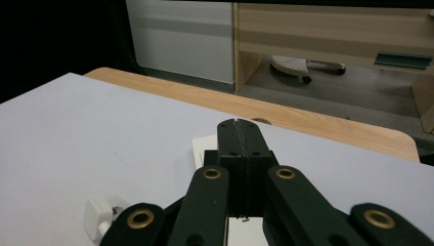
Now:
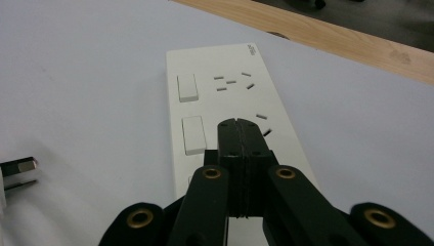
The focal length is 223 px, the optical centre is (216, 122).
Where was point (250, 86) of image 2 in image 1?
hidden
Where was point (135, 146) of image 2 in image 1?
[177, 197]
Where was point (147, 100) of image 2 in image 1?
[181, 169]
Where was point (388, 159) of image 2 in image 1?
[331, 195]
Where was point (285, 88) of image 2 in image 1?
hidden
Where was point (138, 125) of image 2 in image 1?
[177, 184]
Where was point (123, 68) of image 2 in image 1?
[164, 149]
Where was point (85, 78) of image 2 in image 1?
[141, 157]
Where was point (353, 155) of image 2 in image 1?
hidden
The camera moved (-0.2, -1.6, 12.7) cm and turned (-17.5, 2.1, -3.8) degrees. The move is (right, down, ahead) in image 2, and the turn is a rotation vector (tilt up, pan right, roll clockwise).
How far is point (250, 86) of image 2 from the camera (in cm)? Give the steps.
In image 1: hidden, so can't triangulate
Depth by eye ≈ 17.6 cm
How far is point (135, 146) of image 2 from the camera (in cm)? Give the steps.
In image 1: (177, 197)
Lens distortion: small
With the camera's turn undone = (177, 197) rotated by (17.5, -2.1, 3.8) degrees = (168, 124)
Disparity in x = 168 - 135 = 33 px
Pixels from centre = 168 - 216 = -48 px
Depth = (focal length * move right - pixels from centre * move ahead) / disparity = (223 * (-0.2) - (-48) * 12.7) / 33 = (-44.6 - (-609.6)) / 33 = 565 / 33 = 17.1 cm
